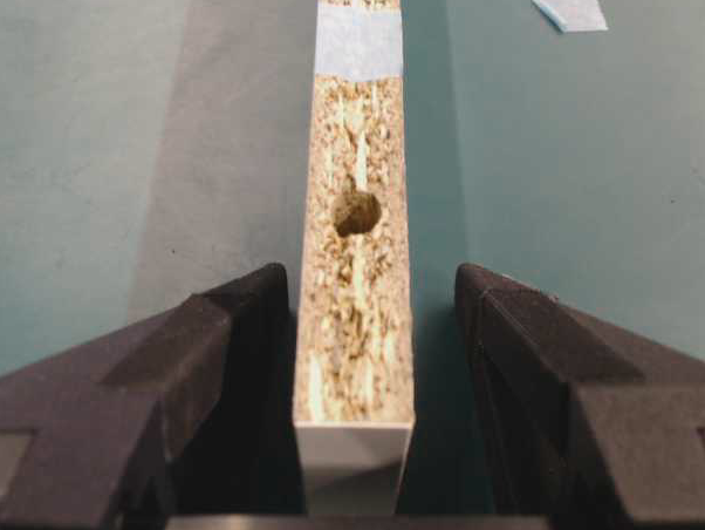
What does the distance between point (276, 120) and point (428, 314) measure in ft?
0.230

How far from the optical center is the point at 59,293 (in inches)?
6.83

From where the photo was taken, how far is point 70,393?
88mm

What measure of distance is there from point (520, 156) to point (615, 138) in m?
0.027

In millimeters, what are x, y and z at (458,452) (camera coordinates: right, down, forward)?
(22, 39, 156)

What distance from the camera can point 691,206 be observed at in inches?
7.54

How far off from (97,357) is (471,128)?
13.3 cm

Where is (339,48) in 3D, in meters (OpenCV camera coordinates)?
(-0.003, -0.040, 0.139)

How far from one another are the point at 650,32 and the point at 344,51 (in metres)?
0.129

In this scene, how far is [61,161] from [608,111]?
14.8cm

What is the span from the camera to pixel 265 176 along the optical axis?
7.58 inches

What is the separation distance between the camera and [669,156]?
7.87 inches

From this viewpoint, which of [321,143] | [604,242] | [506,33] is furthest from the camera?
[506,33]

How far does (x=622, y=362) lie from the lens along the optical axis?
3.80 inches

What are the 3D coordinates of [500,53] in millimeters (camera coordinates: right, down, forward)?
(43, -62, 218)

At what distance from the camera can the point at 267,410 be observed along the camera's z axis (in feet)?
0.521

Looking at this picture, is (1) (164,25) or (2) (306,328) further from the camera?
(1) (164,25)

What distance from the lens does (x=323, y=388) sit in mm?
103

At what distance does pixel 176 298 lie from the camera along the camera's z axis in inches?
6.82

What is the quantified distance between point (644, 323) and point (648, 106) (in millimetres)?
69

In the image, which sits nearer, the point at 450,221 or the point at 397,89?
the point at 397,89

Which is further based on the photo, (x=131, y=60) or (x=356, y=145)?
(x=131, y=60)

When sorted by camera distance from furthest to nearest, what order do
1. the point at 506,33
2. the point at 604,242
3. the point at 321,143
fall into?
the point at 506,33 → the point at 604,242 → the point at 321,143
